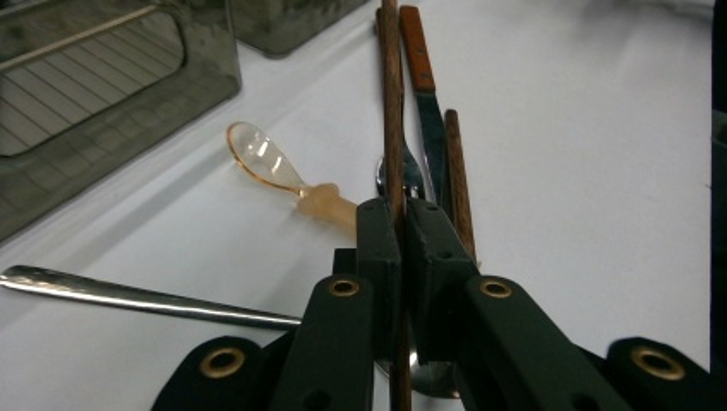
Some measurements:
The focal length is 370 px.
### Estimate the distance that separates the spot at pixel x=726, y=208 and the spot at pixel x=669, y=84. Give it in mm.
about 121 millimeters

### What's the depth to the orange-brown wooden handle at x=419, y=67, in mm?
about 239 millimeters

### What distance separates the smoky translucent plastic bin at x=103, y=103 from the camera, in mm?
about 150 millimeters

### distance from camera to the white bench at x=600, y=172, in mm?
about 217 millimeters

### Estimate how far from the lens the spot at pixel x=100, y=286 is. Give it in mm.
about 143 millimeters

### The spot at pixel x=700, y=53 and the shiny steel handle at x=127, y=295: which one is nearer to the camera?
the shiny steel handle at x=127, y=295

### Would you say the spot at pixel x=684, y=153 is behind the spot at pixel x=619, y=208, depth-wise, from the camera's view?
yes

